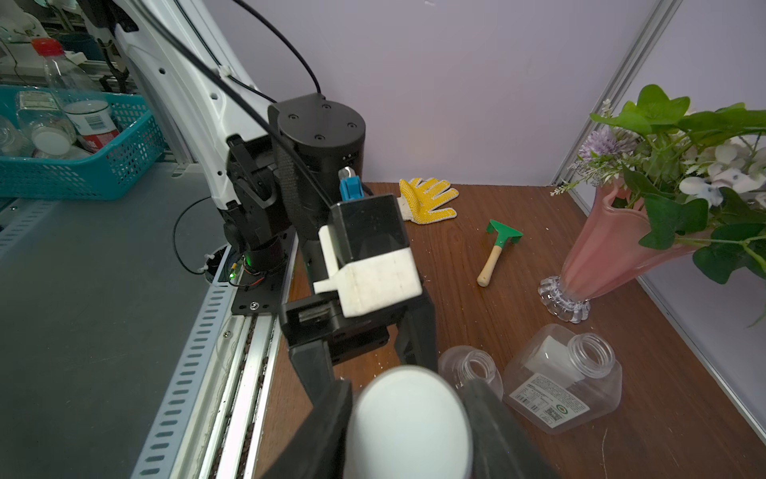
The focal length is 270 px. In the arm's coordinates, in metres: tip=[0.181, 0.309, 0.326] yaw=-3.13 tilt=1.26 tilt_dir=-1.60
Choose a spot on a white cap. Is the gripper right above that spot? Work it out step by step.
White cap: at (409, 419)
Spot straight below the gripper: (398, 394)
Gap right in the picture ≈ 0.002 m
Gap up in the picture ≈ -0.009 m
Picture right, in the arm's axes = (cos(yaw), sin(yaw)) = (cos(-3.13), sin(-3.13)) = (-1.000, -0.012)
Picture up, in the arm's axes = (-sin(yaw), cos(yaw)) = (0.012, -1.000)
Move = gap right × picture right + gap up × picture up = 0.002 × (-1.000, -0.012) + (-0.009) × (0.012, -1.000) = (-0.002, 0.009) m
New position = tip + move = (0.181, 0.309) + (-0.002, 0.009) = (0.179, 0.318) m
Distance to move = √((-0.002)² + 0.009²) = 0.009 m
Lined up (within 0.02 m)? 0.009 < 0.02, so yes
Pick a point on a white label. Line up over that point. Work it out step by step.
White label: at (539, 396)
Spot straight below the gripper: (398, 394)
Gap right in the picture ≈ 0.203 m
Gap up in the picture ≈ 0.082 m
Picture right, in the arm's axes = (cos(yaw), sin(yaw)) = (cos(-3.13), sin(-3.13)) = (-1.000, -0.012)
Picture up, in the arm's axes = (-sin(yaw), cos(yaw)) = (0.012, -1.000)
Move = gap right × picture right + gap up × picture up = 0.203 × (-1.000, -0.012) + 0.082 × (0.012, -1.000) = (-0.202, -0.084) m
New position = tip + move = (0.181, 0.309) + (-0.202, -0.084) = (-0.021, 0.225) m
Distance to move = √((-0.202)² + (-0.084)²) = 0.219 m
Lined up to begin with (within 0.02 m)? 0.219 ≥ 0.02, so no
